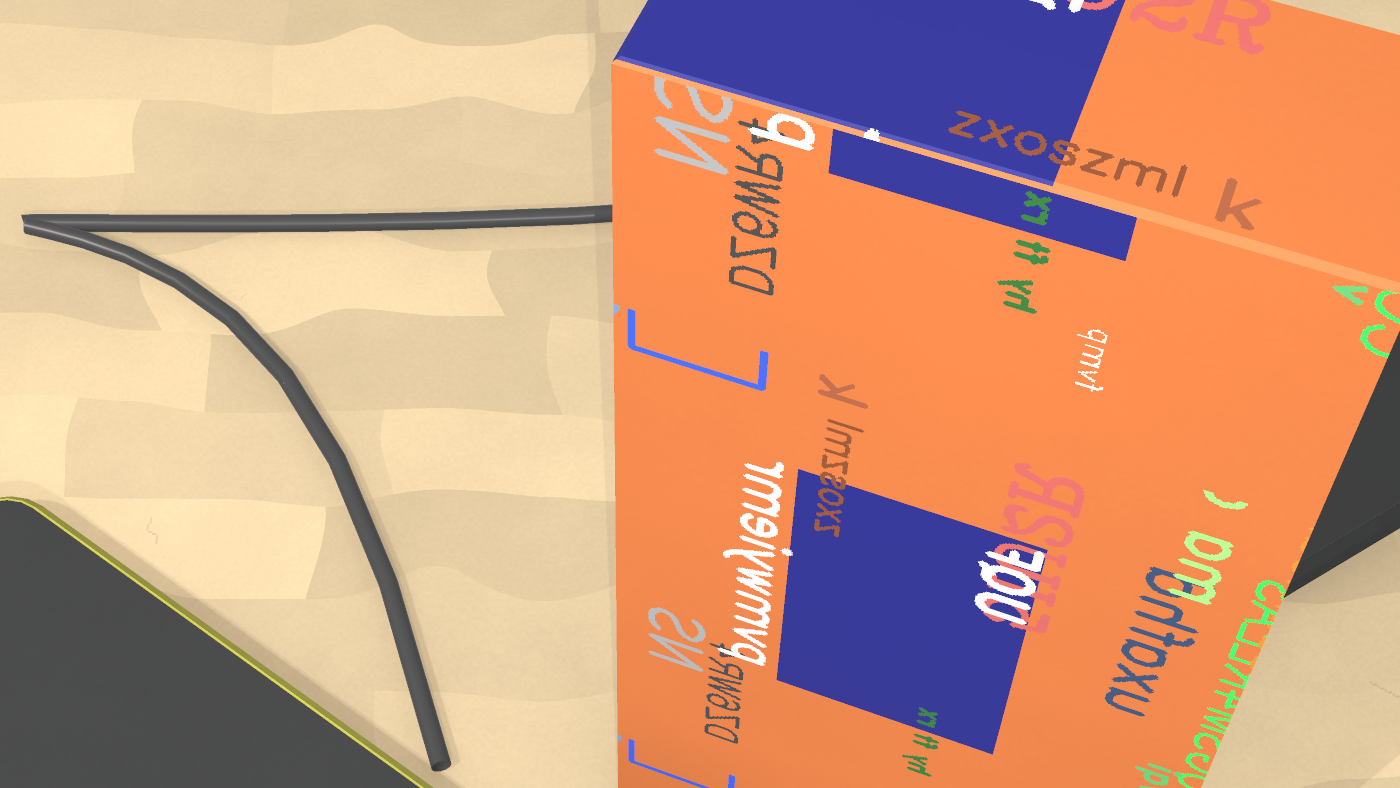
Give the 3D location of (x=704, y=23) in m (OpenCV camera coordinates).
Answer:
(0.000, -0.041, 0.248)

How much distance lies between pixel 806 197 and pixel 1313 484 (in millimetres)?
66

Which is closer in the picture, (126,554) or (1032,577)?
(1032,577)

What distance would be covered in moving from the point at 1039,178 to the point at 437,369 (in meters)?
0.226

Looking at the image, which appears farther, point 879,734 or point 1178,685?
point 879,734

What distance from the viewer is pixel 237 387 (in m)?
0.439

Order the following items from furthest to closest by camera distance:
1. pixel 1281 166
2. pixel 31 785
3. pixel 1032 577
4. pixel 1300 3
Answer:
pixel 1300 3
pixel 31 785
pixel 1032 577
pixel 1281 166

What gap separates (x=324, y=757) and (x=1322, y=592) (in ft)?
0.602

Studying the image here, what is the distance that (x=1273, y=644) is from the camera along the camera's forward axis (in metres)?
0.410

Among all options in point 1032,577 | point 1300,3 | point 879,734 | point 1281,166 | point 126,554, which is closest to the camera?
point 1281,166

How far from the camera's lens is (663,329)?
27.8cm

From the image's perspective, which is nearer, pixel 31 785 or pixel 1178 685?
pixel 1178 685

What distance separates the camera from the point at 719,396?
28.4 cm

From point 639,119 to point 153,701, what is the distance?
0.183 m

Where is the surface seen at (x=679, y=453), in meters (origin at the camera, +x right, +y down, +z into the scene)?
(-0.003, 0.008, 0.297)

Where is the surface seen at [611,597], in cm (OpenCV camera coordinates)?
(-1.6, 3.7, 41.3)

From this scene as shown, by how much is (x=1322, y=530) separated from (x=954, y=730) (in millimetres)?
122

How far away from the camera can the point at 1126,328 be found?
0.247m

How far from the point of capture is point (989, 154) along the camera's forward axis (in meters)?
0.237

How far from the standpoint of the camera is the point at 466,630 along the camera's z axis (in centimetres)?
40.8

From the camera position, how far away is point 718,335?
27.4 centimetres

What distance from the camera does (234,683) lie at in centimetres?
39.1

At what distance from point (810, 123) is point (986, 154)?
1.9 centimetres
